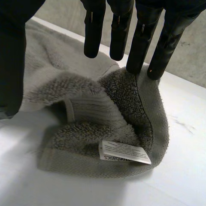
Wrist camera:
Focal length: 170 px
In the real scene, the surface at x=156, y=197 and the surface at x=176, y=56 are separated by 55.7 centimetres, point to point.
Of the two, the surface at x=156, y=197 and the surface at x=176, y=56, the one nearest the camera is the surface at x=156, y=197.
The picture puts the surface at x=158, y=178 at a depth of 17.1 centimetres.
Taking depth into account, the surface at x=174, y=158 and the surface at x=151, y=55 are 49.0 centimetres apart.
